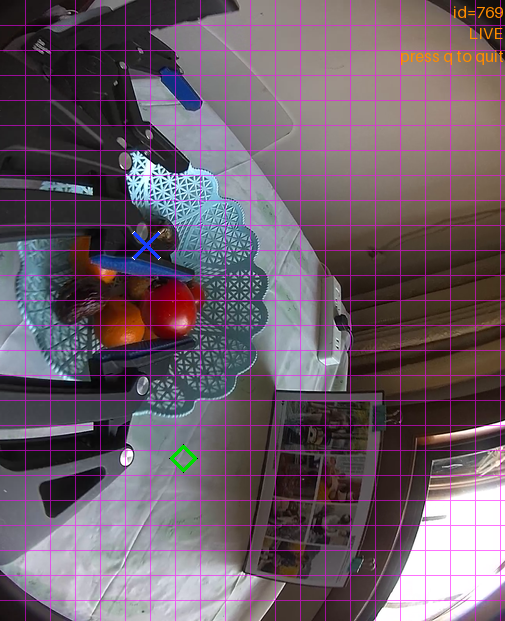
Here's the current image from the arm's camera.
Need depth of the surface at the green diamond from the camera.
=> around 182 millimeters
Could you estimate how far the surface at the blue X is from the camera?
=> around 81 millimeters
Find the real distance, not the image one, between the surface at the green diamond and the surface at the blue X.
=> around 192 millimeters
